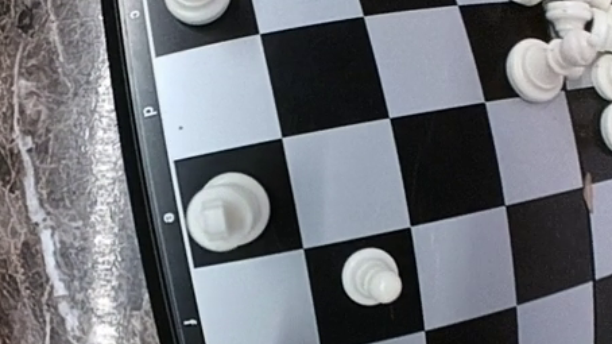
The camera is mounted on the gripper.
> What's the board's width?
[A] 6.7 centimeters
[B] 1.4 centimeters
[C] 14.6 centimeters
[D] 3.1 centimeters
[D]
> How far away does the board sit from the point where this was shot?
[A] 12.7 centimeters
[B] 21.2 centimeters
[A]
